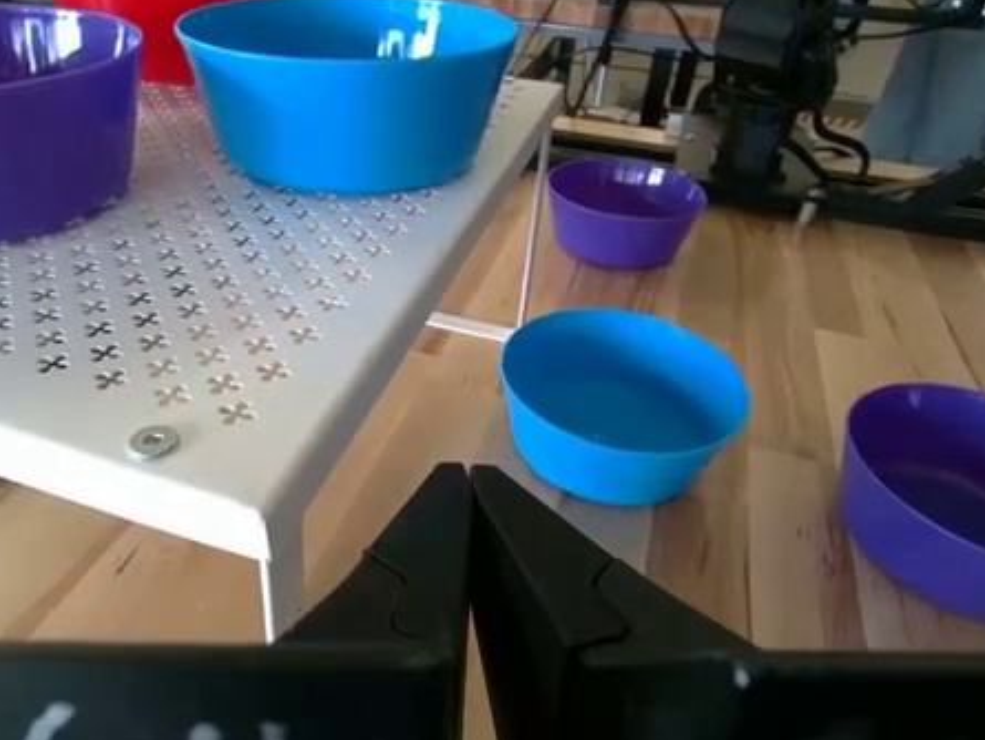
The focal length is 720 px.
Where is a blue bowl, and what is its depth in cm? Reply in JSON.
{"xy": [346, 76], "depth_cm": 21.6}
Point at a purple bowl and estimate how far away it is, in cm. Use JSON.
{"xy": [975, 481], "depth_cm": 35.8}
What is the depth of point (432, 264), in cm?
21.7
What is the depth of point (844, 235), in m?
0.60
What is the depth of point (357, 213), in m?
0.24
